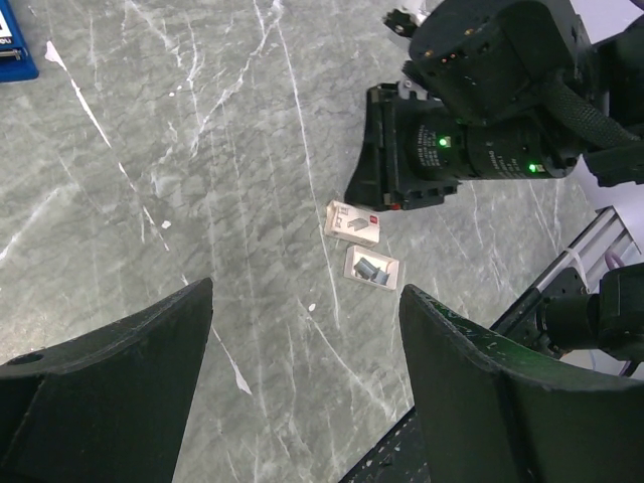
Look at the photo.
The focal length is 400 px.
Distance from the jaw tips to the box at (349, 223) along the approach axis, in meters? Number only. 0.180
